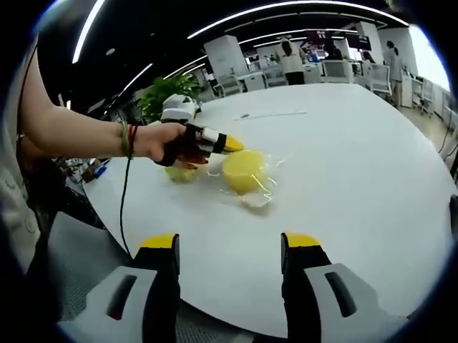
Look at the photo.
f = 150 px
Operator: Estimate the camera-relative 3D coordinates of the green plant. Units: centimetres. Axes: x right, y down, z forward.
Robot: (-25.3, -47.0, 72.7)
